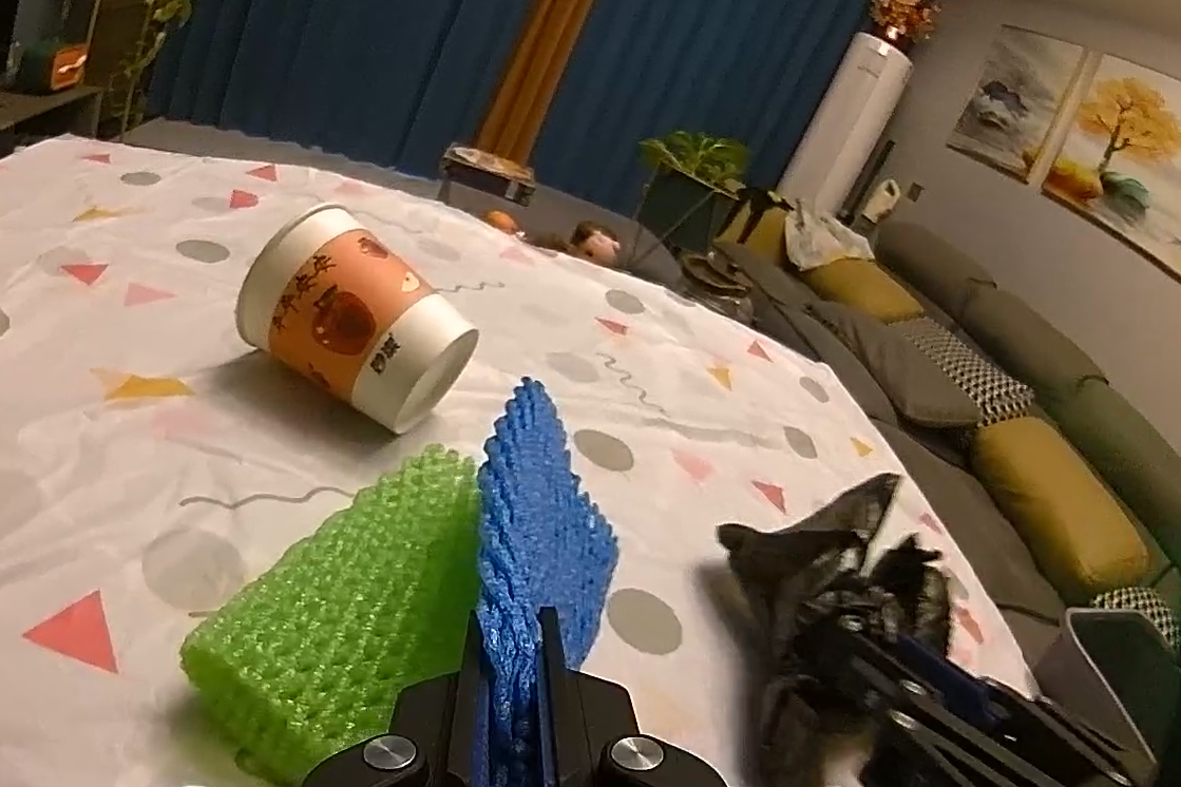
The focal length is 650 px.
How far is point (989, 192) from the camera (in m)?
2.046
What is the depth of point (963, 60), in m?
2.122
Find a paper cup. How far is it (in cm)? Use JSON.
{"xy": [329, 298], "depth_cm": 22.1}
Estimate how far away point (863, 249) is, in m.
2.308
